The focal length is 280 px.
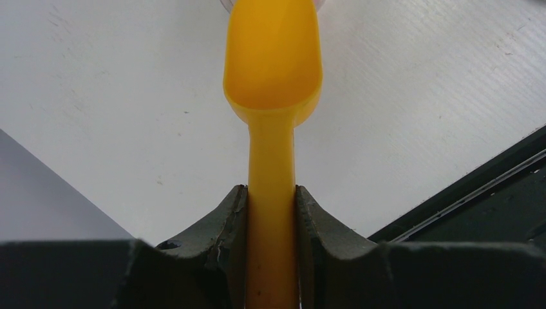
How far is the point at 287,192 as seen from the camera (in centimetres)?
12.5

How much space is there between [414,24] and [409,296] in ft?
0.86

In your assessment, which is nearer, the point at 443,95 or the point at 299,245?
the point at 299,245

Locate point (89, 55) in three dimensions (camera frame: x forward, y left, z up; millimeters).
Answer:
(359, 244, 132)

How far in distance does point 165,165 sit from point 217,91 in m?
0.15

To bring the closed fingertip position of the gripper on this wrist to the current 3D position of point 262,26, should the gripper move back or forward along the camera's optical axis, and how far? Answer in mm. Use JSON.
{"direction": "forward", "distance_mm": 21}

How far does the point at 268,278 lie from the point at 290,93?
9.2 centimetres

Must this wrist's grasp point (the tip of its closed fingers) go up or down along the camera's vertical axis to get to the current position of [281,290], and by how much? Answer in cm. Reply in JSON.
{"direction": "down", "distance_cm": 3.2}

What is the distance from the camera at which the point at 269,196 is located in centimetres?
12.3

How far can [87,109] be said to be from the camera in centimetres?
40.3

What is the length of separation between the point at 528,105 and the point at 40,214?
69.0 centimetres

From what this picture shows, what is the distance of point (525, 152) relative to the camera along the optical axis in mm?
254

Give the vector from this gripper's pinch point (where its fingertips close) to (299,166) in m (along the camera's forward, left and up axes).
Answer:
(0.182, -0.028, 0.008)

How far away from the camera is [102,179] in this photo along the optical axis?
46.5 cm

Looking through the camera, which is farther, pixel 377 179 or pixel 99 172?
pixel 99 172

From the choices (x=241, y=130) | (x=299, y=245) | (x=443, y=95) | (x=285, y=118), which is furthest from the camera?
(x=241, y=130)

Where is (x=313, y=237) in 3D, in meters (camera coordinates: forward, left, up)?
(0.079, -0.011, -0.023)

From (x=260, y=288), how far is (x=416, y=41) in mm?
237

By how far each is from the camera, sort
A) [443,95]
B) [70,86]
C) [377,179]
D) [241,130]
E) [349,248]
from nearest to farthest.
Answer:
1. [349,248]
2. [443,95]
3. [377,179]
4. [241,130]
5. [70,86]

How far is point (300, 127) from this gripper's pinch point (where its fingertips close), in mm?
171

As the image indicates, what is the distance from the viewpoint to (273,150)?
0.13 meters

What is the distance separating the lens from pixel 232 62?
0.17 m

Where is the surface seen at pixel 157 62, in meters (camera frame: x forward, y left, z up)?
(0.331, 0.142, 0.113)

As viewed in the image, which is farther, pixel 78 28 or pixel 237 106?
pixel 78 28

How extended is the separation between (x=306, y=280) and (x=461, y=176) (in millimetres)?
262

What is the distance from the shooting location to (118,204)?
48.2 cm

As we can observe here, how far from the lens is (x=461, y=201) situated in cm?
29.5
